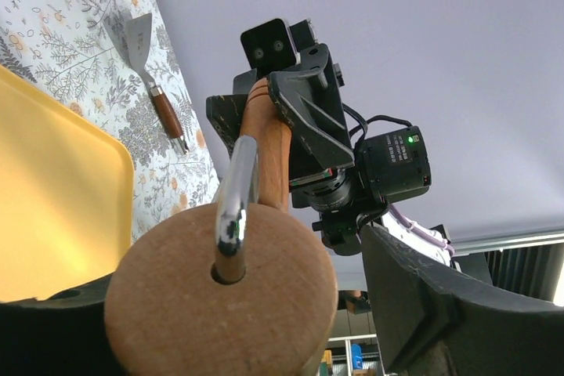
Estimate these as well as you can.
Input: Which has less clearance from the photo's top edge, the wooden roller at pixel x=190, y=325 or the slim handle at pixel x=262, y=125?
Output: The slim handle
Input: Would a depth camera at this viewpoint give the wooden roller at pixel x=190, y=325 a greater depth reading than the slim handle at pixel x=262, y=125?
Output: No
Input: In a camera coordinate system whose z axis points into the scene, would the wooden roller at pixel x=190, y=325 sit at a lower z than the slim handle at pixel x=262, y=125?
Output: Yes
